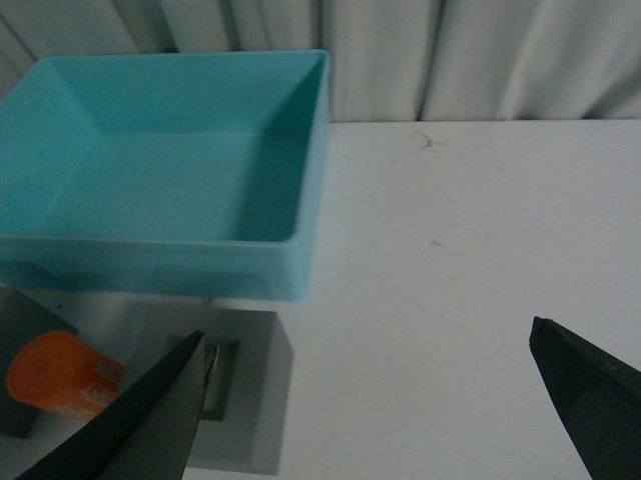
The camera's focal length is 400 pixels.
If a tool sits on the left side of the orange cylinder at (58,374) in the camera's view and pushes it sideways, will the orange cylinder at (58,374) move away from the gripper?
no
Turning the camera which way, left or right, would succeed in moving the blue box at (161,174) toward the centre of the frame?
left
